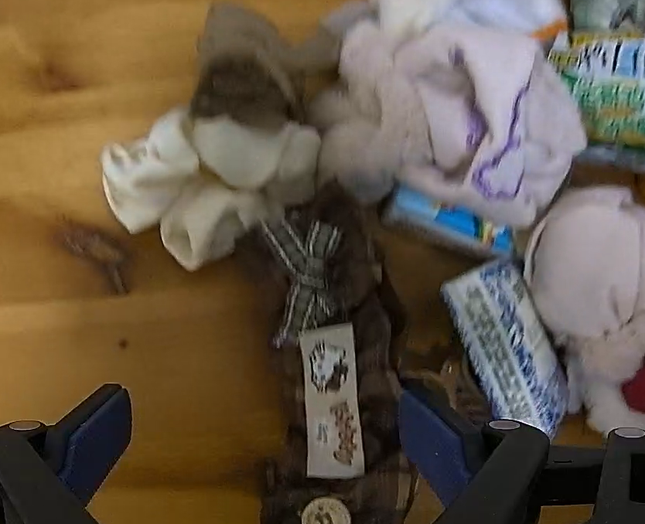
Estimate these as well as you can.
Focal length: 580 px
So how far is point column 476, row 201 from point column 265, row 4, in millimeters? 143
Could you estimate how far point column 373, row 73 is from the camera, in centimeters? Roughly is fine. 21
